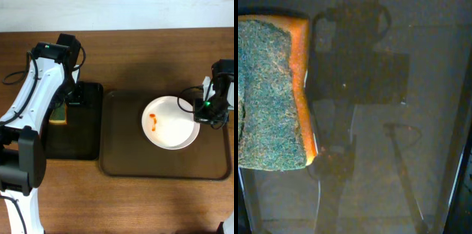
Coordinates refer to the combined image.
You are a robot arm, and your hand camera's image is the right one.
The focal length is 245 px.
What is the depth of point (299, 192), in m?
0.21
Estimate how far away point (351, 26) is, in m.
0.15
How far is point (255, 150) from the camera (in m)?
0.14
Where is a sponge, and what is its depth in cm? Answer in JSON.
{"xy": [265, 93], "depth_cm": 12.9}
